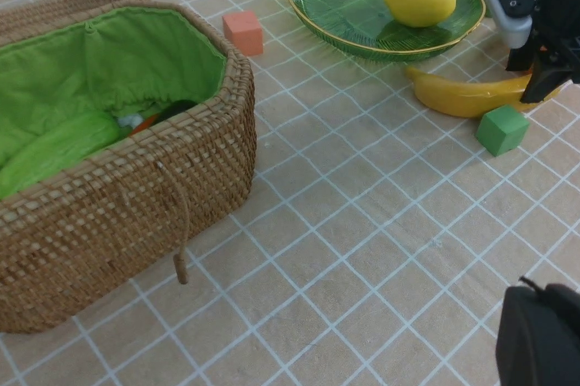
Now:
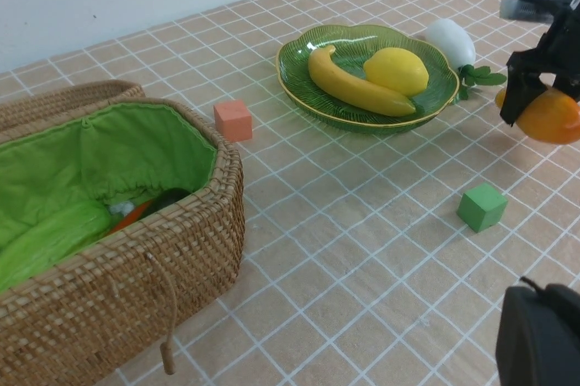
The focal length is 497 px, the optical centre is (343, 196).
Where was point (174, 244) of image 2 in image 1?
[184, 154]
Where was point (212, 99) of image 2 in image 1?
[221, 11]
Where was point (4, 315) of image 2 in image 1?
[14, 218]
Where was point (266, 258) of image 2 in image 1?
[278, 176]
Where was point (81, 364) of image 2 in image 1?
[95, 272]
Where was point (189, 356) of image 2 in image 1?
[202, 268]
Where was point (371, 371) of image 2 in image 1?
[382, 288]
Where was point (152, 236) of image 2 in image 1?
[161, 145]
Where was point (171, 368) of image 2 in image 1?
[185, 278]
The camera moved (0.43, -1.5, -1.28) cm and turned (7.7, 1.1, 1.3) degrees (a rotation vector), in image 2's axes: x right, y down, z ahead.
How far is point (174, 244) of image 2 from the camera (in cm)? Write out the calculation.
Match in image 1: (184, 154)
Lens distortion: small
Corrected for the turn = (184, 154) rotated by (-7.7, -1.1, -1.3) degrees = (174, 225)
Shift in y = 225 - 244 = -19 px
Pixels from centre = 225 - 196 = 29 px
Depth = (focal length · move down - pixels from centre · move ahead) / shift = (497 · (-1.5) - 29 · (-1.28)) / (-19) = (-745.5 - (-37.12)) / (-19) = -708.38 / (-19) = 37.3 cm
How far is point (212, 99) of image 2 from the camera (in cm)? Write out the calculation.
Match in image 1: (221, 11)
Lens distortion: small
Corrected for the turn = (221, 11) rotated by (-7.7, -1.1, -1.3) degrees = (213, 86)
Shift in y = 86 - 99 = -13 px
Pixels from centre = 86 - 196 = -110 px
Depth = (focal length · move down - pixels from centre · move ahead) / shift = (497 · (-1.5) - (-110) · (-1.28)) / (-13) = (-745.5 - 140.8) / (-13) = -886.3 / (-13) = 68.2 cm
